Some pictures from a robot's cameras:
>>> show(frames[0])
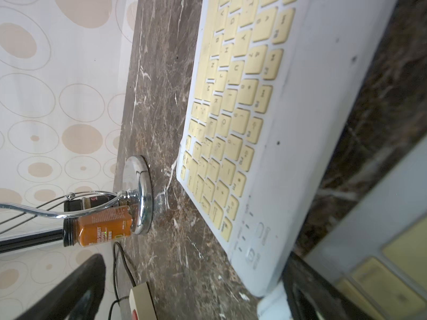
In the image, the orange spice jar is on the left.
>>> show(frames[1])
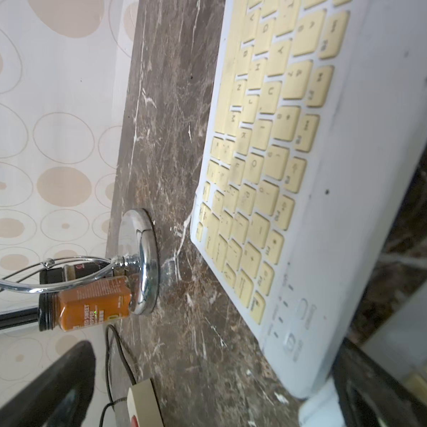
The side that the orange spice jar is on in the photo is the left.
